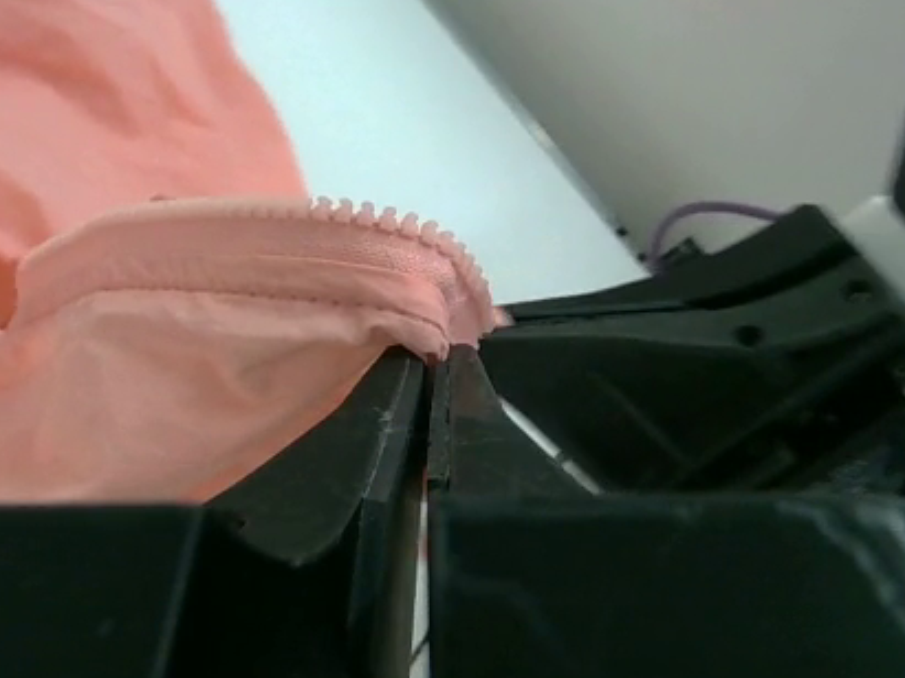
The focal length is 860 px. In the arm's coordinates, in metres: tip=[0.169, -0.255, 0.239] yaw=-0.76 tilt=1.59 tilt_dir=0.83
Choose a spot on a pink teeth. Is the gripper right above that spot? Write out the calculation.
Pink teeth: pixel (393, 227)
Spot straight below the gripper: (430, 359)
Error right in the picture ≈ -0.020 m
Error up in the picture ≈ 0.006 m
Picture right, in the arm's axes = (cos(yaw), sin(yaw)) = (cos(-0.76), sin(-0.76)) = (0.725, -0.689)
Picture up, in the arm's axes = (-sin(yaw), cos(yaw)) = (0.689, 0.725)
Move = error right * picture right + error up * picture up = -0.020 * (0.725, -0.689) + 0.006 * (0.689, 0.725) = (-0.010, 0.018) m
New position = tip + move = (0.169, -0.255) + (-0.010, 0.018) = (0.159, -0.237) m
Length of the move = sqrt((-0.010)^2 + 0.018^2) = 0.021 m
Lined up (within 0.02 m)? 0.021 >= 0.02, so no
